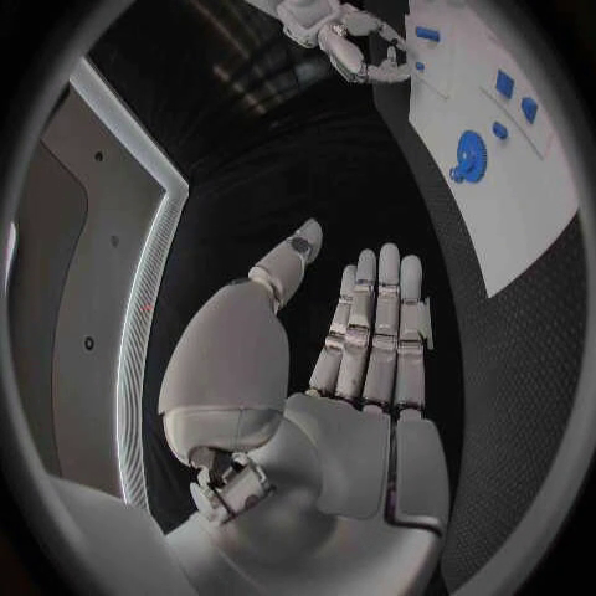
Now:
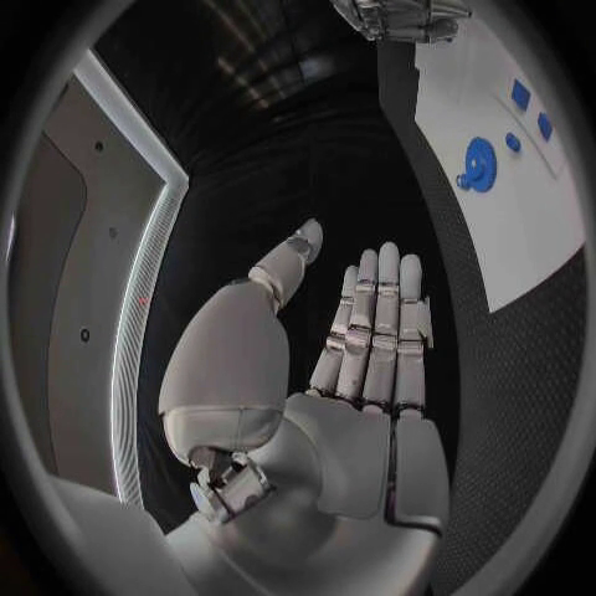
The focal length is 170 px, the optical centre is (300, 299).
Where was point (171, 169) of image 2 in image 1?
[171, 177]
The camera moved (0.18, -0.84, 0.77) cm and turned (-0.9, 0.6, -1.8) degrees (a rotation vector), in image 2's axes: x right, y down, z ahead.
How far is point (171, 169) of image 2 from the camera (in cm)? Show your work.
In image 1: (171, 177)
Lens distortion: too large to triangulate
Depth ≈ 100.4 cm
